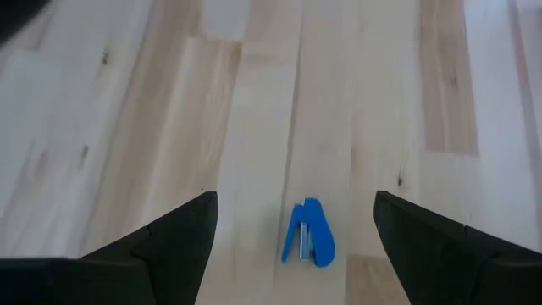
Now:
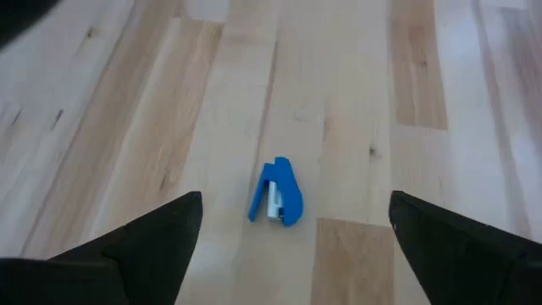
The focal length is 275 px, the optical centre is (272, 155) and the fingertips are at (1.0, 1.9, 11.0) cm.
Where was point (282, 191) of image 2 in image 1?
[313, 233]
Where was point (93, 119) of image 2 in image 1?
[119, 155]
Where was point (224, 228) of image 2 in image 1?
[257, 267]
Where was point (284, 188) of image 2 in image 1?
[316, 230]
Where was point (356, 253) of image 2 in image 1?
[386, 289]
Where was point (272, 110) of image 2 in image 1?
[297, 141]
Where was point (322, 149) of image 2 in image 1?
[349, 184]
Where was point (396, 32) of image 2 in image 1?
[425, 44]
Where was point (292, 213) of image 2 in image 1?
[325, 259]
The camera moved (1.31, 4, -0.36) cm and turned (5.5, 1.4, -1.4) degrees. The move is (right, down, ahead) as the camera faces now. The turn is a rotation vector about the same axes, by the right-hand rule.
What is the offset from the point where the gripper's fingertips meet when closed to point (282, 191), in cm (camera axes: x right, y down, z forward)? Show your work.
In image 1: (313, 233)
Lens distortion: small
With the camera's turn undone = (313, 233) rotated by (-5.5, -1.4, 1.4) degrees = (305, 263)
Shift in y = 263 - 191 = 72 px
Pixels from centre = 263 - 155 = 108 px
Depth = (focal length × move down - pixels from centre × move ahead) / shift = (275 × 4 - 108 × (-0.36)) / 72 = (1100 - (-38.88)) / 72 = 1138.88 / 72 = 15.8 cm
Right of the camera = (x - centre x) × depth / focal length = (282 - 272) × 15.8 / 275 = 0.6 cm
Down from the camera = (y - centre y) × depth / focal length = (191 - 155) × 15.8 / 275 = 2.1 cm
Offset = (right, down, depth) - fingertips = (0.6, 2.1, 15.8) - (1.0, 1.9, 11.0) = (-0.4, 0.2, 4.8) cm
Between the fingers? no
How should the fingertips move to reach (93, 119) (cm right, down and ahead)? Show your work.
In image 1: (119, 155)
Lens distortion: small
With the camera's turn undone = (119, 155) rotated by (-5.5, -1.4, 1.4) degrees = (109, 178)
Shift in y = 178 - 119 = 59 px
Pixels from centre = 178 - 155 = 23 px
Depth = (focal length × move down - pixels from centre × move ahead) / shift = (275 × 4 - 23 × (-0.36)) / 59 = (1100 - (-8.28)) / 59 = 1108.28 / 59 = 18.8 cm
Right of the camera ≈ -12.4 cm
Down from the camera ≈ -2.5 cm
Offset = (right, down, depth) - fingertips = (-12.4, -2.5, 18.8) - (1.0, 1.9, 11.0) = (-13.4, -4.4, 7.8) cm
Between the fingers? no
